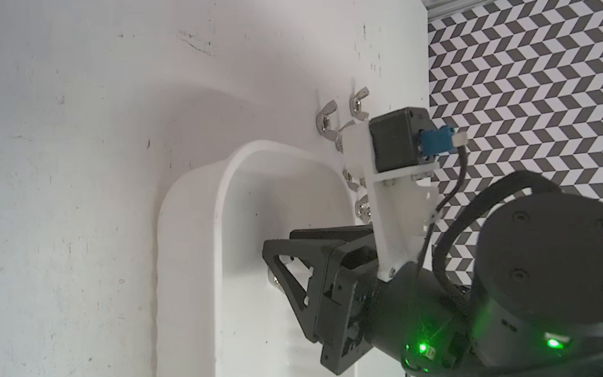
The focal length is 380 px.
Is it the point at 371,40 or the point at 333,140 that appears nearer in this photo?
the point at 333,140

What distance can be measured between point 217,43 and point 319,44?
16.7cm

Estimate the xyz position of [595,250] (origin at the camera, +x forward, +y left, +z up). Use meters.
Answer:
(0.150, -0.106, -0.021)

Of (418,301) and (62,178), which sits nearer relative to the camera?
(62,178)

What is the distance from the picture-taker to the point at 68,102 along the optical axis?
0.196 meters

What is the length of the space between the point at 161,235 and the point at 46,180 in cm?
7.2

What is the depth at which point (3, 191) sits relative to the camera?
168 mm

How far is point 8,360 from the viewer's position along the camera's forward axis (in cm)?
16.4

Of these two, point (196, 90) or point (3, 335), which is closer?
point (3, 335)

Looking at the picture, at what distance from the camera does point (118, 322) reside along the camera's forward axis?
0.212 meters

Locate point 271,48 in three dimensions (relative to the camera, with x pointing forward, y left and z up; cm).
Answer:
(35.8, 2.8, 11.9)

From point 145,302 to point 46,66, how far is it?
13.6 cm

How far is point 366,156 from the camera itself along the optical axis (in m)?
0.239

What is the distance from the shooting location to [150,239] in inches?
9.23

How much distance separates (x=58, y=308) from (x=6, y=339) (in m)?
0.026

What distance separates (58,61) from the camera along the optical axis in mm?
193

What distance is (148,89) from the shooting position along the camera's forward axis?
240 mm
